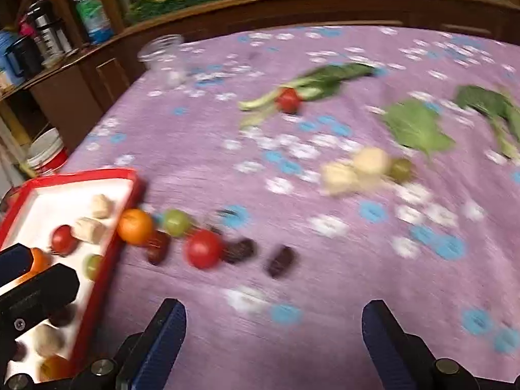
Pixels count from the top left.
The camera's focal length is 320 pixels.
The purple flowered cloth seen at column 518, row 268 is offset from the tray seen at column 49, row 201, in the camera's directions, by 51 cm right, 7 cm down and 15 cm back.
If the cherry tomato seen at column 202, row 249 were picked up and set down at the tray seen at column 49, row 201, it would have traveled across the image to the left.
